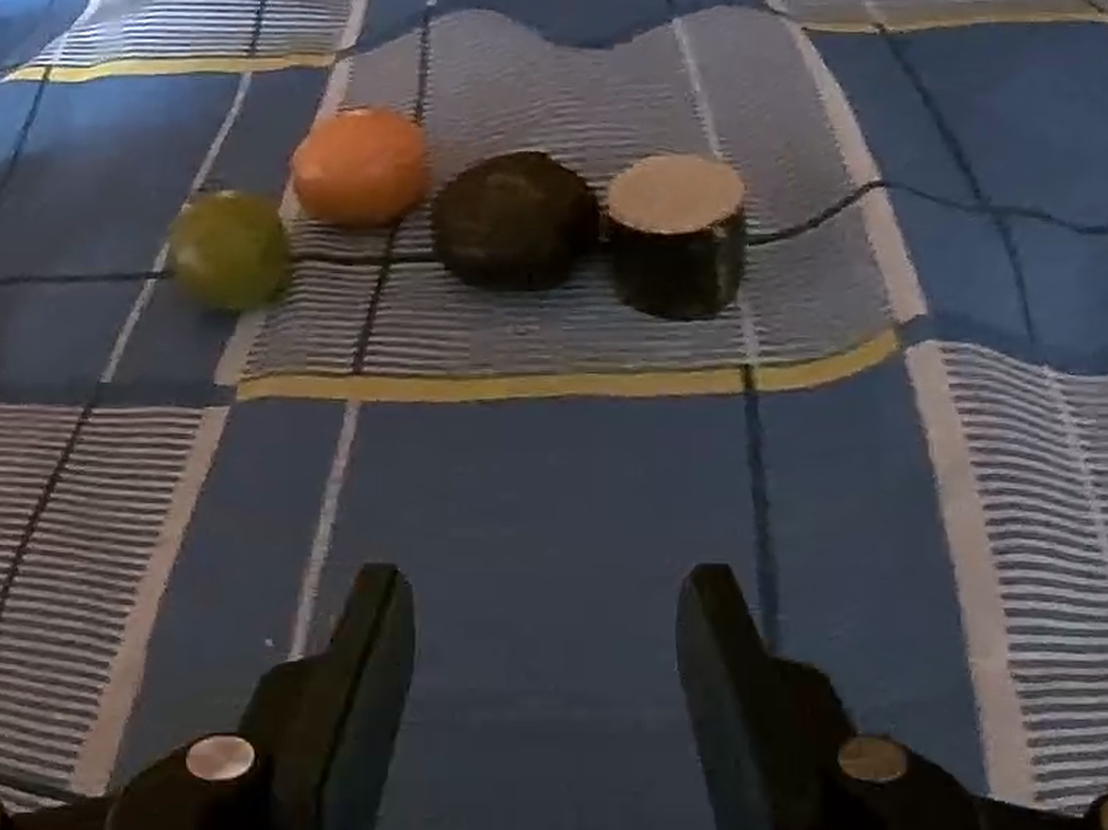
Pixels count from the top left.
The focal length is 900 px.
<question>Is the small orange at [356, 172] wider than what fits between fingers that open to 2 centimetres? Write 1 for yes and 0 for no.</question>
<answer>1</answer>
<question>i want the small orange at [356, 172] where the dark round fruit at [518, 218] is. how far left/right, up/down and forward/back in camera terms?</question>
<answer>4.4 centimetres right, 1.6 centimetres down, 1.8 centimetres back</answer>
<question>Tell me which way the green fruit at [227, 250] should move sideways to be centred in the frame.</question>
<answer>right</answer>
